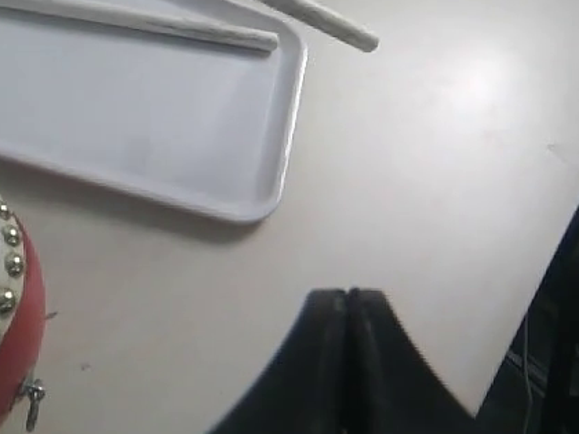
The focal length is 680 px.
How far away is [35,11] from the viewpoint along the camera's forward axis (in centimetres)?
46.3

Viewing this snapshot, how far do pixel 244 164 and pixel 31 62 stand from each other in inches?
5.82

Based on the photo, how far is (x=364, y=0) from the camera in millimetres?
583

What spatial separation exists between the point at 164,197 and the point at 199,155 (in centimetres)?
4.5

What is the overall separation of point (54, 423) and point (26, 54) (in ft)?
0.76

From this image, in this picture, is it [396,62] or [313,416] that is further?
[396,62]

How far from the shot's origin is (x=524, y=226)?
0.50 m

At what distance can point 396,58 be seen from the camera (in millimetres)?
555

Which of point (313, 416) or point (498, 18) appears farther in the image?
point (498, 18)

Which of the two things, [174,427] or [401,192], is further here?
[401,192]

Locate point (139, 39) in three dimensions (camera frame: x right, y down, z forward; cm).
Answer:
(-10.5, -12.5, 47.9)

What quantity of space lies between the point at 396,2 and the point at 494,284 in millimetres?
280

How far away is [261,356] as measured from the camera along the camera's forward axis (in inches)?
15.13

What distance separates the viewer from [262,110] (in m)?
0.48

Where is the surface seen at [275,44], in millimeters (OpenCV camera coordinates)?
(-11, -132, 512)

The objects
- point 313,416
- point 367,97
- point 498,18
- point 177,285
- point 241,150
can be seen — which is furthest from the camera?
point 498,18

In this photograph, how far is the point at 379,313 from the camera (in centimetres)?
10.6

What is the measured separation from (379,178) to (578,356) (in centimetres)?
19.3

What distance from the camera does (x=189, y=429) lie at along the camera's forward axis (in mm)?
354

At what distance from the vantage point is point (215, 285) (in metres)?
0.40

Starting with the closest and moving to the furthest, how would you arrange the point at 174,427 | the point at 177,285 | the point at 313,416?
the point at 313,416, the point at 174,427, the point at 177,285

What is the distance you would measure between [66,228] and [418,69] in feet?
1.02

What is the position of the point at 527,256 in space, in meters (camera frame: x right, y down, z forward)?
(0.172, 0.029, 0.483)
